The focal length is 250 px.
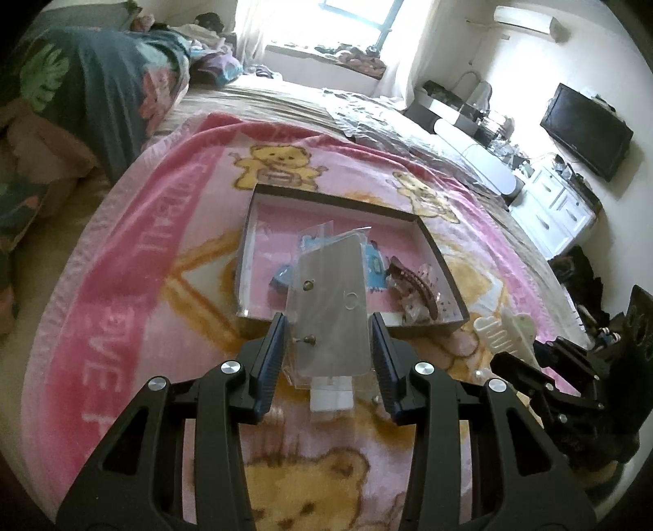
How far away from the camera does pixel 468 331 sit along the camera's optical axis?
339 millimetres

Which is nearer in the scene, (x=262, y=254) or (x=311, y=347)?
(x=311, y=347)

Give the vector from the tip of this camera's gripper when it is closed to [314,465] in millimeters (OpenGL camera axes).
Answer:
(-9, -143, -34)

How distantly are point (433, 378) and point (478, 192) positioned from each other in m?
1.040

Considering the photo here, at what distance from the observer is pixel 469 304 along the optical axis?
1.247 feet

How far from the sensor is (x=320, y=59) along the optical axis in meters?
2.019

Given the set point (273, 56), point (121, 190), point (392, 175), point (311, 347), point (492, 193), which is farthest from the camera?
point (273, 56)

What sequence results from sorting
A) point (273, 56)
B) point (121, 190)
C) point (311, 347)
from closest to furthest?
point (311, 347) < point (121, 190) < point (273, 56)

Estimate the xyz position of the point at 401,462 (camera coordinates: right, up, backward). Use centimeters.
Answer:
(7.4, -19.8, -17.8)

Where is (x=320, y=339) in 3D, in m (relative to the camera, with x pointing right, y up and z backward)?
(-0.003, -0.035, -0.109)

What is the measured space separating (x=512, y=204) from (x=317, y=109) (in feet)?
4.835

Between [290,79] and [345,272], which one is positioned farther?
[290,79]

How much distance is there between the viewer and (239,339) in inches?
9.24

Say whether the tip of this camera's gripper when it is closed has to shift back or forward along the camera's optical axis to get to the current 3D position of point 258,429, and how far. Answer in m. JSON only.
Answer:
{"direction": "forward", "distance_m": 0.044}

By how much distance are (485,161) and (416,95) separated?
4.321ft

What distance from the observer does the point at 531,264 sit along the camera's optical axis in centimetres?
62.1

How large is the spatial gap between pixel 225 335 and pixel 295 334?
153mm

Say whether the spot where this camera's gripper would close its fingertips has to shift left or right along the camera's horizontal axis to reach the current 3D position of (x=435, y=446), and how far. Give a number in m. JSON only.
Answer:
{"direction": "right", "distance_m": 0.027}

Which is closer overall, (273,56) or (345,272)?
(345,272)

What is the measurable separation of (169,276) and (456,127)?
2.434 m

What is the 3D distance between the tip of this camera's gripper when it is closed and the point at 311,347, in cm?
2.4

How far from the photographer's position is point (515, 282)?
484mm

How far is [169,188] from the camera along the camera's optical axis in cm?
34.2

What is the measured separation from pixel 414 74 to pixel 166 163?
277.2 centimetres

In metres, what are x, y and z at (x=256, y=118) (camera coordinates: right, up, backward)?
(-0.216, 0.444, -0.679)

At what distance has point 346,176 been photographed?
541mm

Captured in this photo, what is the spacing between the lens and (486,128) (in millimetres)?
1782
